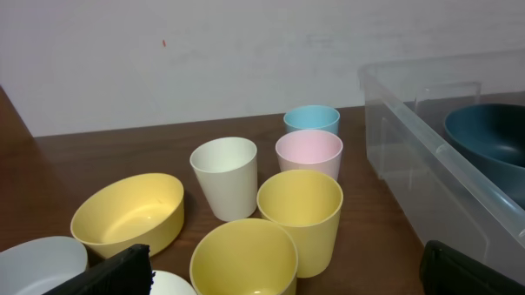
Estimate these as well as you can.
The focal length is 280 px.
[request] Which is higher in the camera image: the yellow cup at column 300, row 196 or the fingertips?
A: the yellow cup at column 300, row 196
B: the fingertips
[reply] A
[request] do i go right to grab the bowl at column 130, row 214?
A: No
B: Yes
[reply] A
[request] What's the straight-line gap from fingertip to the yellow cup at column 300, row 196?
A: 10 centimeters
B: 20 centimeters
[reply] B
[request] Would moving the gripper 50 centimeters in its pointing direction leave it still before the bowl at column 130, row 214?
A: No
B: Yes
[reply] A
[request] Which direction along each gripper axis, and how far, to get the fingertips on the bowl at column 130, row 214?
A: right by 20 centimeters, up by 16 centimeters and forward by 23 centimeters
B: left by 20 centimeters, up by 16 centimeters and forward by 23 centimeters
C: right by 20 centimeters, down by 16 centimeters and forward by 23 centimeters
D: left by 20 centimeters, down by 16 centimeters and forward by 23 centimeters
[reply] D
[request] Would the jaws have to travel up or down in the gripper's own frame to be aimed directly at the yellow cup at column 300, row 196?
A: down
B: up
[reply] A
